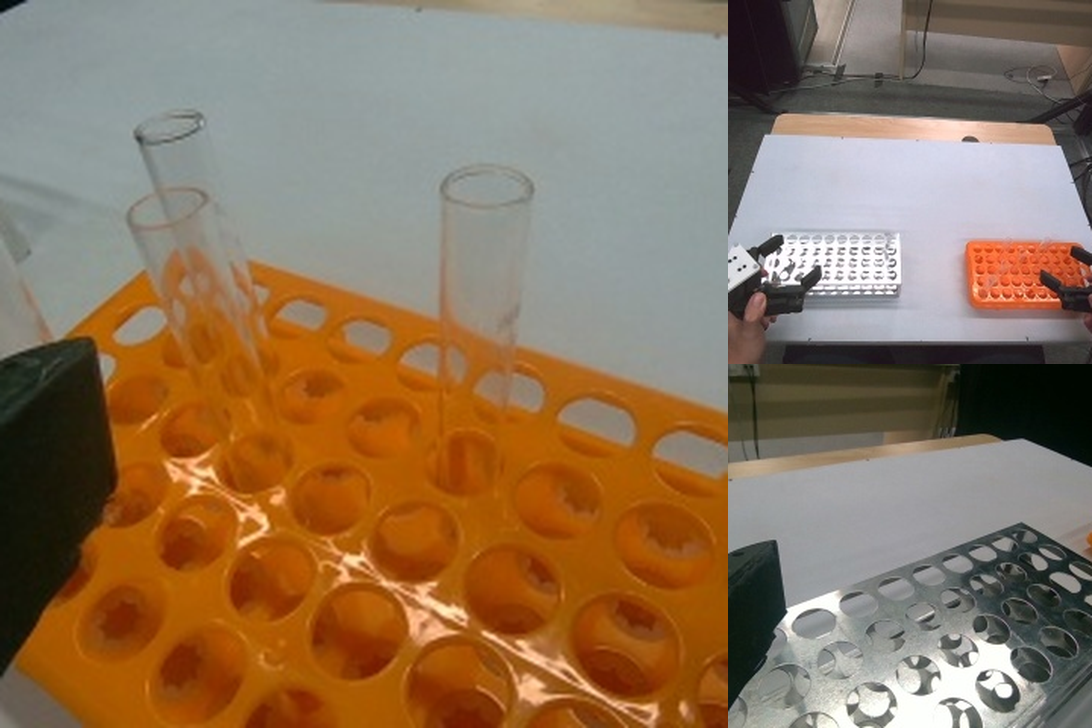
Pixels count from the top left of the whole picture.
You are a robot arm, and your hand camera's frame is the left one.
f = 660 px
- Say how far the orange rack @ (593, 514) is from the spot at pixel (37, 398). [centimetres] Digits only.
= 11.5
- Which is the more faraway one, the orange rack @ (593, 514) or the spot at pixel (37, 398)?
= orange rack @ (593, 514)
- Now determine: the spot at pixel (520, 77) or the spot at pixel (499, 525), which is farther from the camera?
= spot at pixel (520, 77)
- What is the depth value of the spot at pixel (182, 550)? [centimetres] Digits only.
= 15.5
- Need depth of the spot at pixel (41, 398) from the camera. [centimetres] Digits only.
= 7.3
